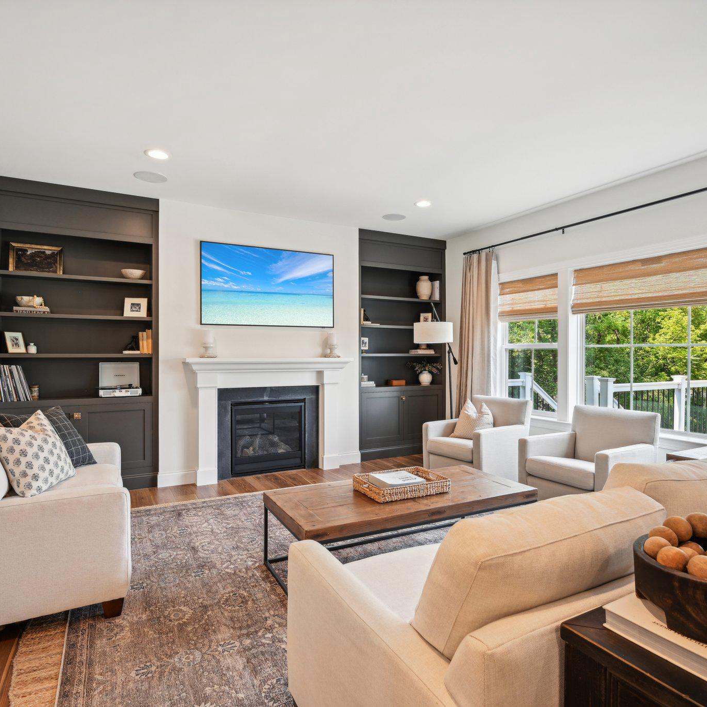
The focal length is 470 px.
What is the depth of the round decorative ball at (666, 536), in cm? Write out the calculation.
Endpoints: (649, 530), (679, 542)
Actual size ≈ 6.1 cm
Apparent size = sqrt((679 - 649)^2 + (542 - 530)^2) = 32 px
Distance from the camera = focal length * actual size / apparent size = 470 * 6.1 / 32 = 89.6 cm
